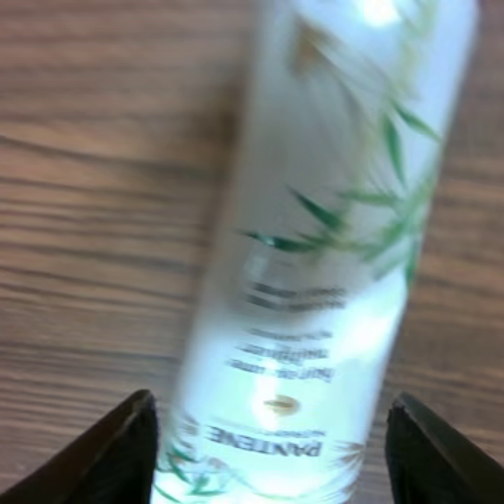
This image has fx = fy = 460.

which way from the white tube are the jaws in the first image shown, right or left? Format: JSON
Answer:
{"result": "left"}
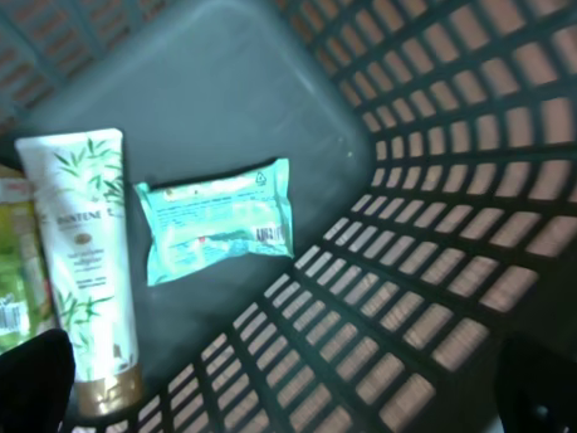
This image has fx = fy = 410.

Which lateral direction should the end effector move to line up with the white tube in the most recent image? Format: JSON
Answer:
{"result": "left"}
